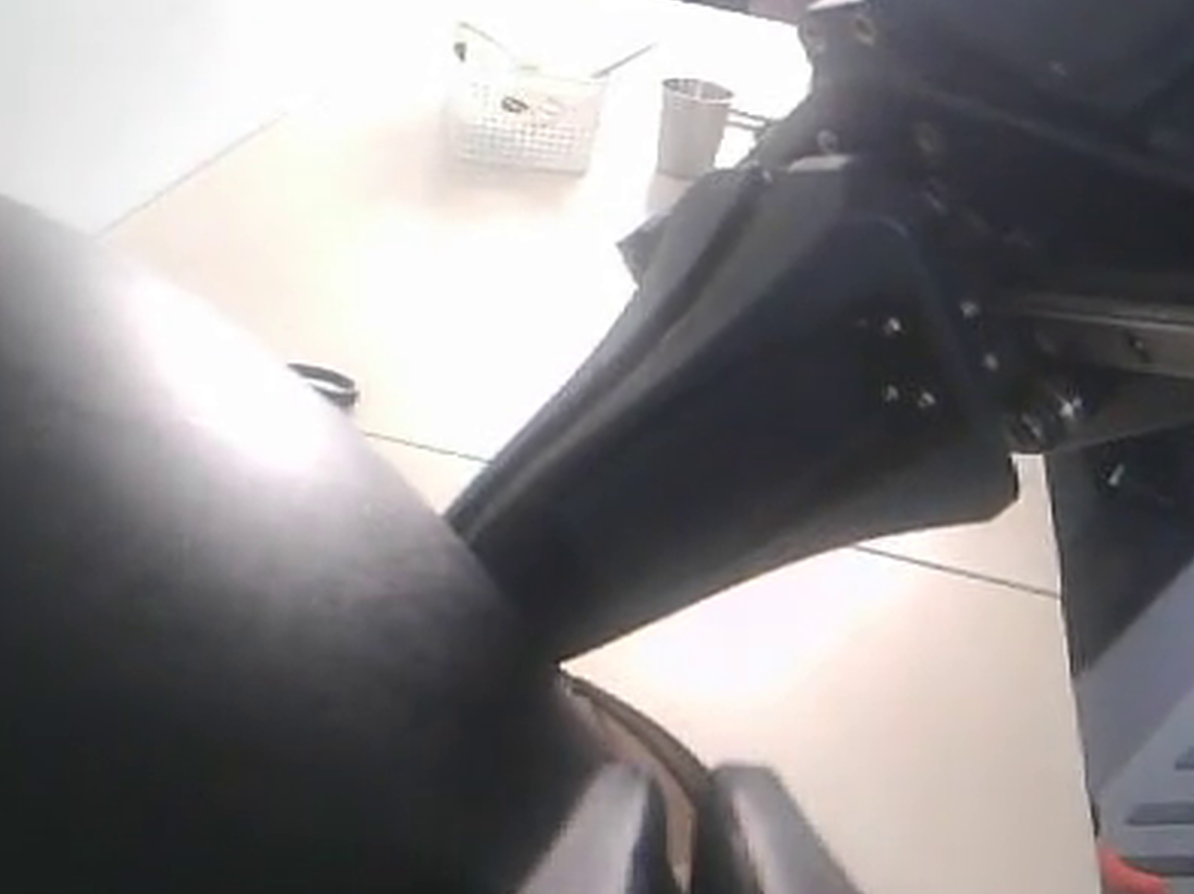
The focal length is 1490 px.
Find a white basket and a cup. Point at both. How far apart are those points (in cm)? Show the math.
White basket: at (507, 116), depth ≈ 119.0 cm
Cup: at (695, 107), depth ≈ 122.4 cm
Gap in the image plane ≈ 15.0 cm
Depth gap = 122.4 - 119.0 = 3.4 cm
Distance = sqrt(gap in the image plane^2 + depth gap^2) = sqrt(15.0^2 + 3.4^2) = 15.4 cm
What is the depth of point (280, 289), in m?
0.959
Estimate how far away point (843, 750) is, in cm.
64.4
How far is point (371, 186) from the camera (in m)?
1.133
